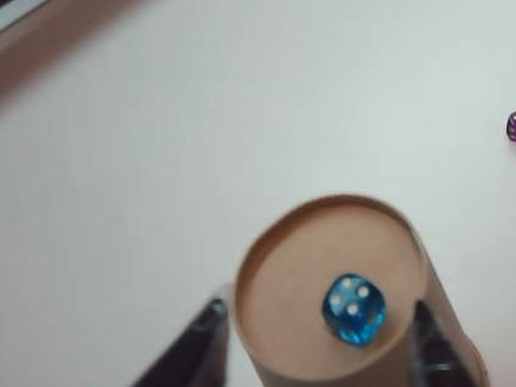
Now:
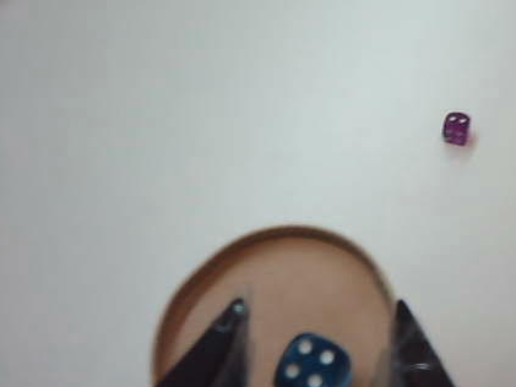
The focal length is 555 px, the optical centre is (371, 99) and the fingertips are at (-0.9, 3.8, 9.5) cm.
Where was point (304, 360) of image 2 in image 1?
[345, 293]
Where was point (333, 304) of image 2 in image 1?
[376, 258]
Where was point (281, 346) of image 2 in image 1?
[329, 284]
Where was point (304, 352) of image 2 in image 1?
[345, 286]
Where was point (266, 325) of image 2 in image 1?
[321, 272]
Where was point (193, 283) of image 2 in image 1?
[267, 237]
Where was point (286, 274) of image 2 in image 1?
[340, 234]
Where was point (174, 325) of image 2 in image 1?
[251, 269]
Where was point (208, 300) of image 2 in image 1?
[279, 252]
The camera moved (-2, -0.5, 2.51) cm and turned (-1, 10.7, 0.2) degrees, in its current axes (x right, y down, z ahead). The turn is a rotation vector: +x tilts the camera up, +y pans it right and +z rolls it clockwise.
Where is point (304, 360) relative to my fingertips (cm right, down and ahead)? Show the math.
Match in image 1: (345, 293)
Lens distortion: small
Corrected for the turn = (345, 293) rotated by (1, -10.7, -0.2) degrees = (240, 287)
Parallax in y = 287 - 360 = -73 px
Pixels from centre = 287 - 99 = 188 px
Depth = (focal length * move down - pixels from centre * move ahead) / parallax = (555 * (-0.5) - 188 * 2.51) / (-73) = (-277.5 - 471.88) / (-73) = -749.38 / (-73) = 10.3 cm
Right of the camera = (x - centre x) * depth / focal length = (304 - 371) * 10.3 / 555 = -1.2 cm
Down from the camera = (y - centre y) * depth / focal length = (360 - 99) * 10.3 / 555 = 4.8 cm
Offset = (right, down, depth) - fingertips = (-1.2, 4.8, 10.3) - (-0.9, 3.8, 9.5) = (-0.3, 1.0, 0.8) cm
Between the fingers? maybe
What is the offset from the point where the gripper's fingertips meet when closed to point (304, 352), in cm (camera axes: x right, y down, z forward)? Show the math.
Match in image 1: (345, 286)
Lens distortion: small
Corrected for the turn = (345, 286) rotated by (1, -10.7, -0.2) degrees = (240, 280)
Parallax in y = 280 - 352 = -72 px
Pixels from centre = 280 - 99 = 181 px
Depth = (focal length * move down - pixels from centre * move ahead) / parallax = (555 * (-0.5) - 181 * 2.51) / (-72) = (-277.5 - 454.31) / (-72) = -731.81 / (-72) = 10.2 cm
Right of the camera = (x - centre x) * depth / focal length = (304 - 371) * 10.2 / 555 = -1.2 cm
Down from the camera = (y - centre y) * depth / focal length = (352 - 99) * 10.2 / 555 = 4.6 cm
Offset = (right, down, depth) - fingertips = (-1.2, 4.6, 10.2) - (-0.9, 3.8, 9.5) = (-0.3, 0.8, 0.7) cm
Between the fingers? maybe
